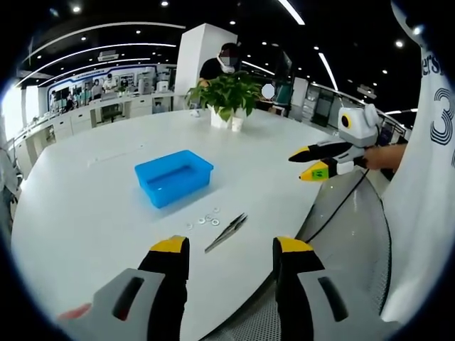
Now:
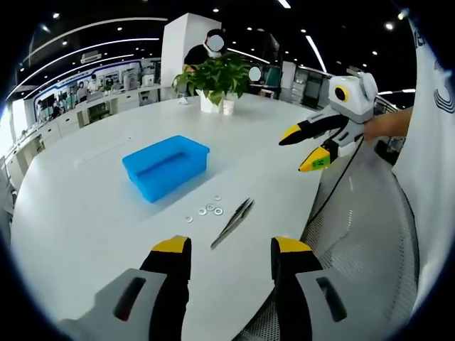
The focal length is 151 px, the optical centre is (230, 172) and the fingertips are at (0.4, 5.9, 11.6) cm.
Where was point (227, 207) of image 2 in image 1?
[223, 219]
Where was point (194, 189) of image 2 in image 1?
[197, 200]
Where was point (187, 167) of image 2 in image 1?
[192, 180]
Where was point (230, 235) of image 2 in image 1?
[223, 243]
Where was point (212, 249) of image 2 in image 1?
[206, 253]
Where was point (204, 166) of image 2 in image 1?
[207, 181]
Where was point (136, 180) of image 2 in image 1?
[146, 187]
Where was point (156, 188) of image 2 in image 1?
[163, 197]
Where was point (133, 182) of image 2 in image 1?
[143, 188]
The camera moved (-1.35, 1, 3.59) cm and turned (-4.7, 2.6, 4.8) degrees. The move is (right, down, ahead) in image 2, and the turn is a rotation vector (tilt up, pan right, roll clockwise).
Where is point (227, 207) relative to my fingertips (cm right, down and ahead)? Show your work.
Same point in image 1: (223, 219)
Lens distortion: small
With the camera's turn undone = (223, 219) rotated by (4.7, -2.6, -4.8) degrees = (220, 207)
Parallax in x = 220 - 227 = -7 px, too small to triangulate
Estimated depth ~ 26.0 cm
Right of the camera ~ -0.4 cm
Down from the camera ~ 6.3 cm
Offset = (right, down, depth) - fingertips = (-0.4, 6.3, 26.0) - (0.4, 5.9, 11.6) = (-0.8, 0.4, 14.4) cm
Is that point where the fingertips would close? no
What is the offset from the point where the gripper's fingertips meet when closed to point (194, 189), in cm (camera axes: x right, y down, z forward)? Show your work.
Same point in image 1: (197, 200)
Lens distortion: small
With the camera's turn undone = (197, 200) rotated by (4.7, -2.6, -4.8) degrees = (192, 191)
Parallax in x = 192 - 194 = -2 px, too small to triangulate
Estimated depth ~ 28.9 cm
Right of the camera ~ -7.0 cm
Down from the camera ~ 3.4 cm
Offset = (right, down, depth) - fingertips = (-7.0, 3.4, 28.9) - (0.4, 5.9, 11.6) = (-7.4, -2.5, 17.3) cm
Is that point where the fingertips would close? no
